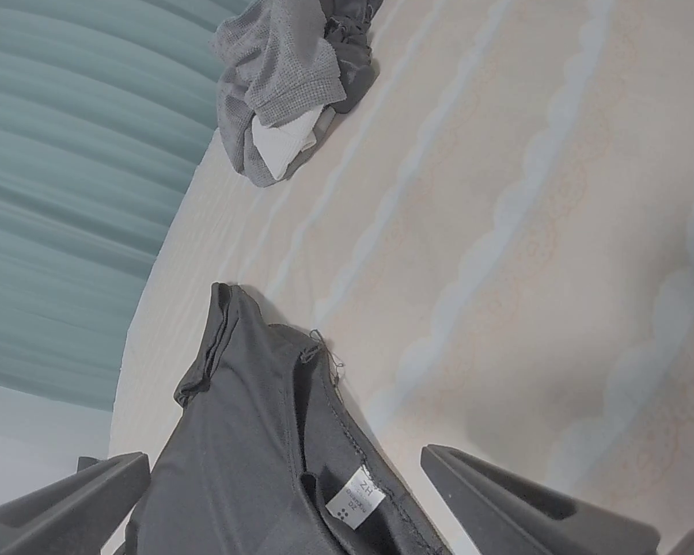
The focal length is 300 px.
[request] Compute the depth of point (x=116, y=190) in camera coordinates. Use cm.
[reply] 122.2 centimeters
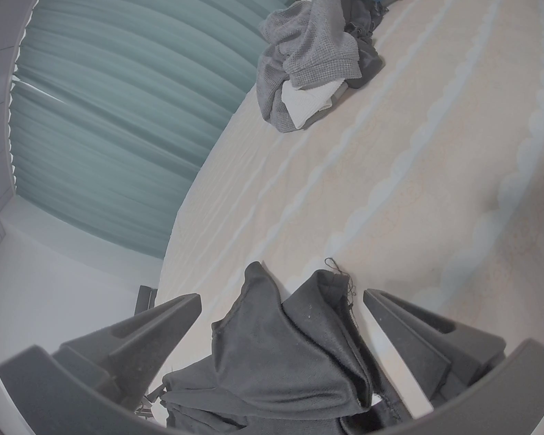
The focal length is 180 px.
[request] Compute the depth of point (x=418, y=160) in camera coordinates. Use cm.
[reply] 10.4 centimeters
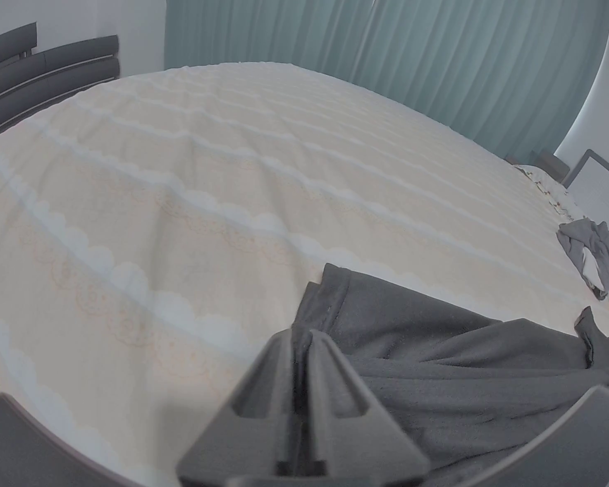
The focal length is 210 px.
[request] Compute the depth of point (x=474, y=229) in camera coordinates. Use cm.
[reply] 23.5 centimeters
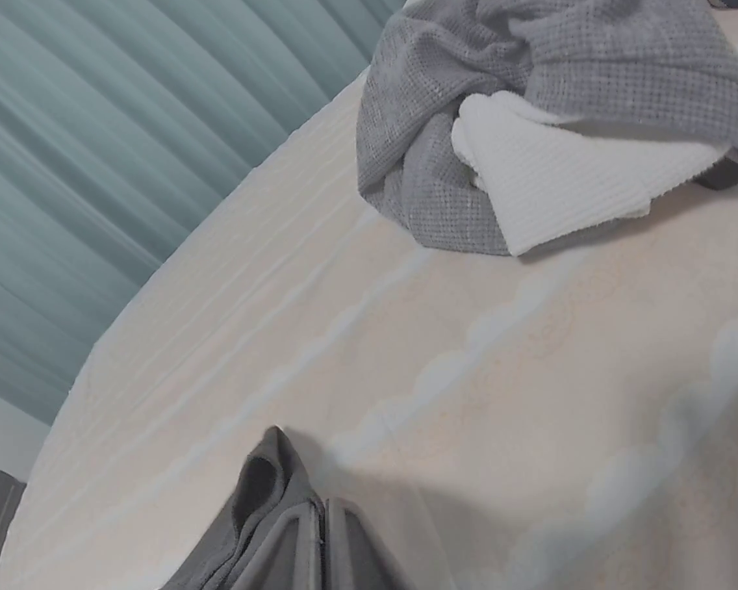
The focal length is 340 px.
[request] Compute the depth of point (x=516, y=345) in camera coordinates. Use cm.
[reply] 12.9 centimeters
